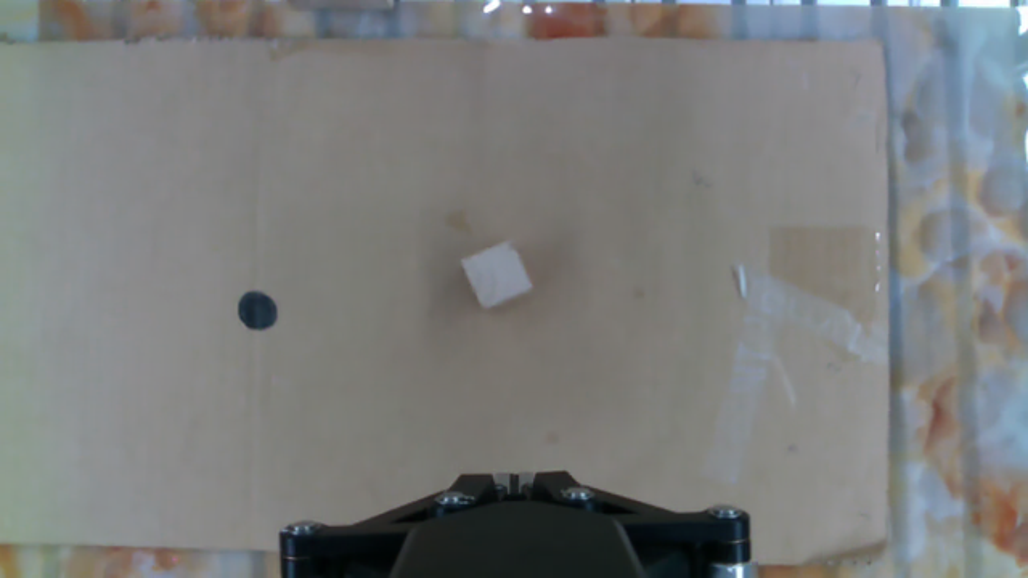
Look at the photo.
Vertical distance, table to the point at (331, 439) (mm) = 0
